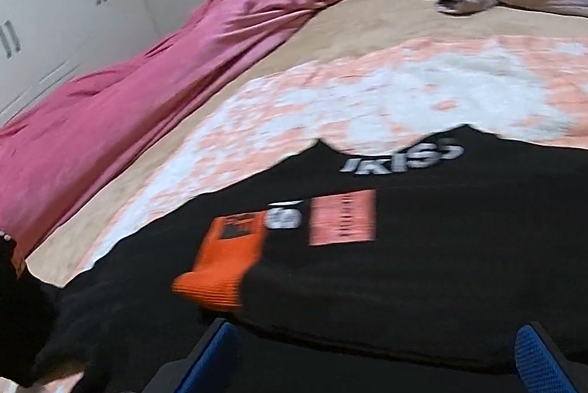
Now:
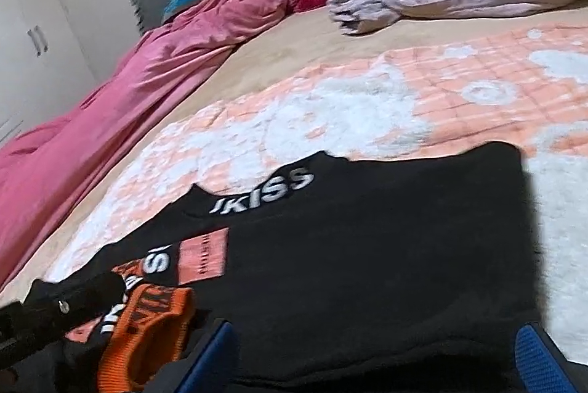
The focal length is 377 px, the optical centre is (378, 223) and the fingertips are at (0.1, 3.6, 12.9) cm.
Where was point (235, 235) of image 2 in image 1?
[382, 199]
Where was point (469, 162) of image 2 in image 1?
out of view
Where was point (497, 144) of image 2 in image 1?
out of view
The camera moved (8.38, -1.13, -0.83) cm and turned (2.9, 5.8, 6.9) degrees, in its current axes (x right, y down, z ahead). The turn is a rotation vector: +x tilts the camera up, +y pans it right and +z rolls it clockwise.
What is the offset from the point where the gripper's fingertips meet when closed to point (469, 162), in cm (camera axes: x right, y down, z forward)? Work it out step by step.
In image 1: out of view, so can't triangulate
Depth by eye ≈ 23.6 cm
Right of the camera ≈ 5.9 cm
Down from the camera ≈ -4.0 cm
From the fingertips = (right, down, depth) - fingertips = (5.9, -4.0, 23.6) - (0.1, 3.6, 12.9) = (5.8, -7.6, 10.7) cm
Between the fingers? no
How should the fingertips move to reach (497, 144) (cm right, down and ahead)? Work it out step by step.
In image 1: out of view, so can't triangulate
Depth by eye ≈ 24.0 cm
Right of the camera ≈ 8.0 cm
Down from the camera ≈ -5.4 cm
From the fingertips = (right, down, depth) - fingertips = (8.0, -5.4, 24.0) - (0.1, 3.6, 12.9) = (7.9, -9.0, 11.1) cm
Between the fingers? no
